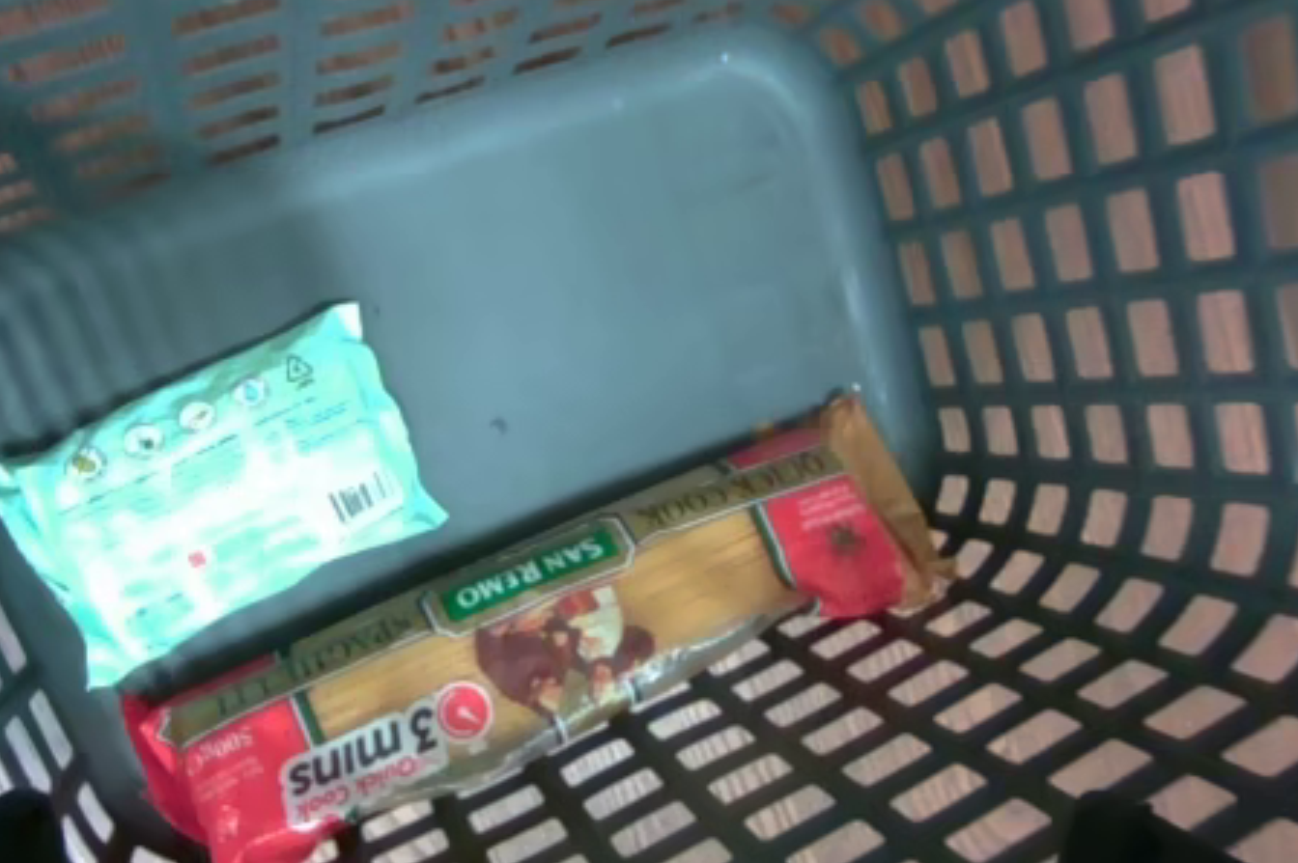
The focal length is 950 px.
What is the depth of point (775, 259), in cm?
38.7
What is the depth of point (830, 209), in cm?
39.1
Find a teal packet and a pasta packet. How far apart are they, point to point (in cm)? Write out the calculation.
Teal packet: at (241, 479), depth ~ 31.4 cm
Pasta packet: at (415, 699), depth ~ 31.6 cm
Offset across the image ~ 9.4 cm
Depth offset = 31.6 - 31.4 = 0.2 cm
Straight-line distance = sqrt(offset across the image**2 + depth offset**2) = sqrt(9.4**2 + 0.2**2) = 9.4 cm
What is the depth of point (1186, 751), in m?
0.255
